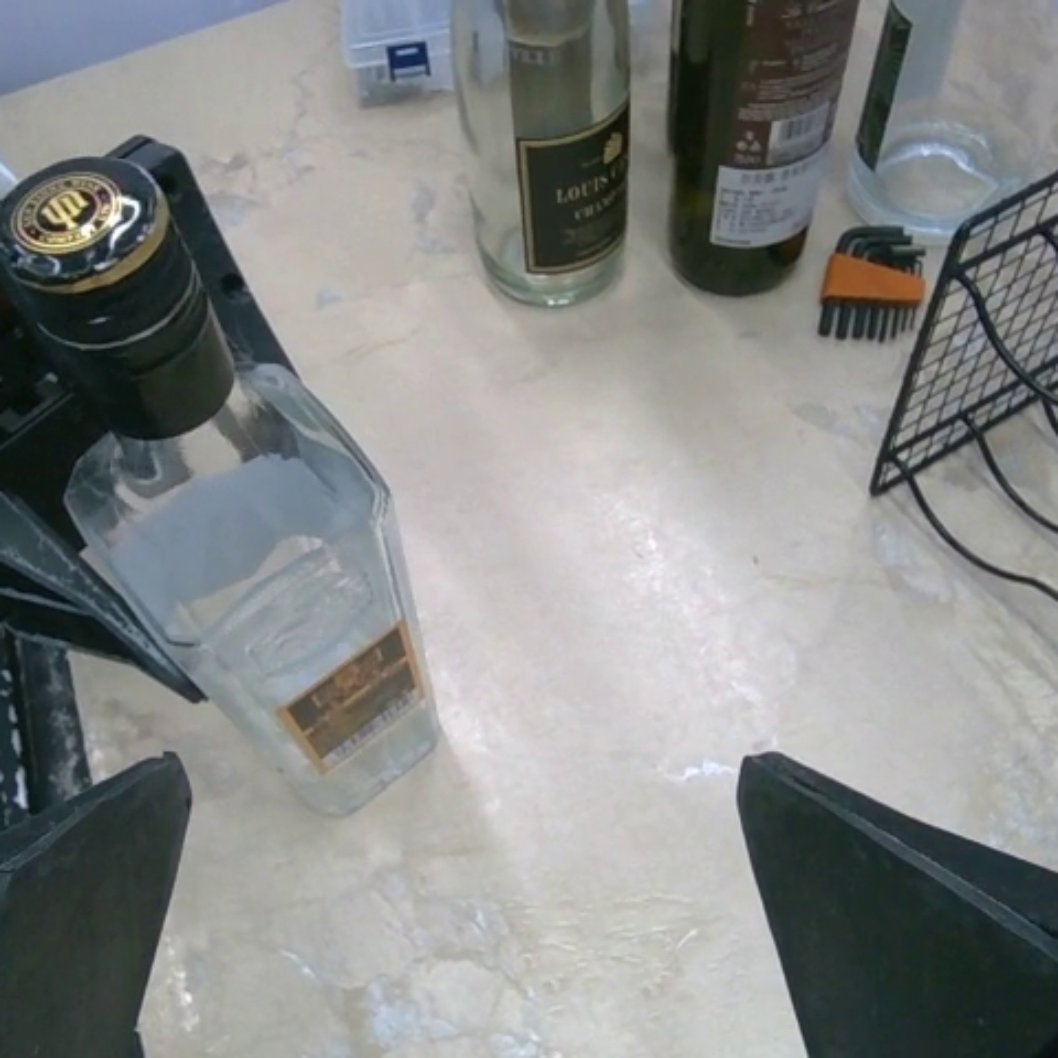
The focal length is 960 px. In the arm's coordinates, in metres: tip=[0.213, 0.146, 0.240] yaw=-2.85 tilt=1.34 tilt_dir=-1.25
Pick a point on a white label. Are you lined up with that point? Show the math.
White label: pixel (761, 197)
Going straight down, the gripper lands at: (538, 1010)
Gap right in the image: about 0.126 m
Gap up in the image: about 0.338 m
Image right, in the arm's axes = (cos(yaw), sin(yaw)) = (cos(-2.85), sin(-2.85)) = (-0.958, -0.287)
Image up, in the arm's axes = (-sin(yaw), cos(yaw)) = (0.287, -0.958)
Move = gap right * image right + gap up * image up = 0.126 * (-0.958, -0.287) + 0.338 * (0.287, -0.958) = (-0.024, -0.360) m
Target = tip + move = (0.213, 0.146) + (-0.024, -0.360) = (0.189, -0.214) m
Length of the move = sqrt((-0.024)^2 + (-0.360)^2) = 0.361 m
Lined up (within 0.02 m)? 0.361 >= 0.02, so no
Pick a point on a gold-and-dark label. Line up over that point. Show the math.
Gold-and-dark label: pixel (366, 695)
Going straight down, the gripper lands at: (538, 1010)
Gap right in the image: about -0.047 m
Gap up in the image: about 0.082 m
Image right, in the arm's axes = (cos(yaw), sin(yaw)) = (cos(-2.85), sin(-2.85)) = (-0.958, -0.287)
Image up, in the arm's axes = (-sin(yaw), cos(yaw)) = (0.287, -0.958)
Move = gap right * image right + gap up * image up = -0.047 * (-0.958, -0.287) + 0.082 * (0.287, -0.958) = (0.069, -0.065) m
Target = tip + move = (0.213, 0.146) + (0.069, -0.065) = (0.282, 0.081) m
Length of the move = sqrt(0.069^2 + (-0.065)^2) = 0.095 m
Lined up before moving (within 0.02 m)? 0.095 >= 0.02, so no
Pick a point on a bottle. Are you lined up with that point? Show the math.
Bottle: pixel (230, 508)
Going straight down, the gripper lands at: (538, 1010)
Gap right in the image: about -0.062 m
Gap up in the image: about 0.086 m
Image right, in the arm's axes = (cos(yaw), sin(yaw)) = (cos(-2.85), sin(-2.85)) = (-0.958, -0.287)
Image up, in the arm's axes = (-sin(yaw), cos(yaw)) = (0.287, -0.958)
Move = gap right * image right + gap up * image up = -0.062 * (-0.958, -0.287) + 0.086 * (0.287, -0.958) = (0.084, -0.065) m
Target = tip + move = (0.213, 0.146) + (0.084, -0.065) = (0.297, 0.081) m
Length of the move = sqrt(0.084^2 + (-0.065)^2) = 0.106 m
Lined up (within 0.02 m)? 0.106 >= 0.02, so no
